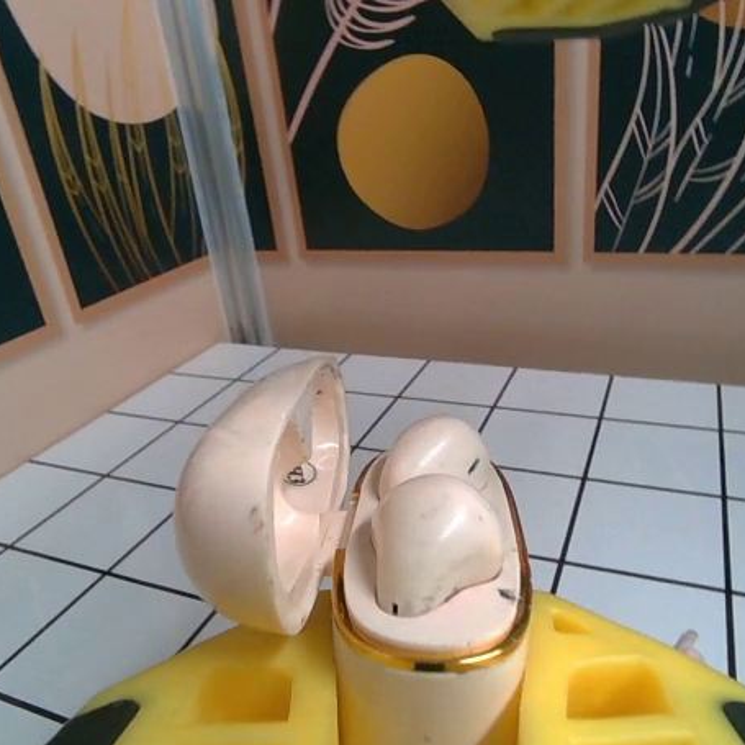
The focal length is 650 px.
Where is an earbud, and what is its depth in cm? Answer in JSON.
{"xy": [434, 528], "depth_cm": 6.6}
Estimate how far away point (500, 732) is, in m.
0.067
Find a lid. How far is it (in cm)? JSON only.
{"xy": [259, 523], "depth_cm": 6.2}
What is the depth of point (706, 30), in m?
0.565
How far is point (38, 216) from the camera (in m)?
0.599
